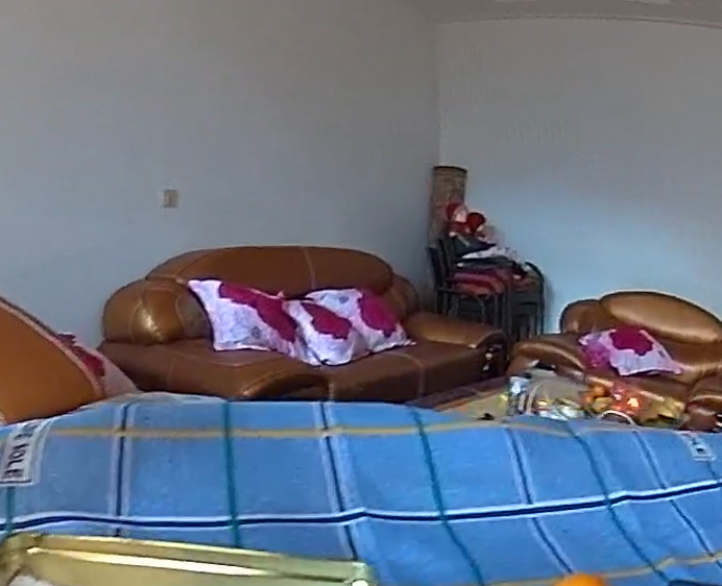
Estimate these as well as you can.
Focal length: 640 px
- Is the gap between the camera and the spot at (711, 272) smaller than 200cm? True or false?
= false
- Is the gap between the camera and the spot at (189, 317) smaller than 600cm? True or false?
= true
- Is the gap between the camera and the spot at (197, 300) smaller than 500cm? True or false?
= true
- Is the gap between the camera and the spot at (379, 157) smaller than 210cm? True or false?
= false
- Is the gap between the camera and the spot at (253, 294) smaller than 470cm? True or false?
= true
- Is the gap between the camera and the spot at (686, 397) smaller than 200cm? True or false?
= false
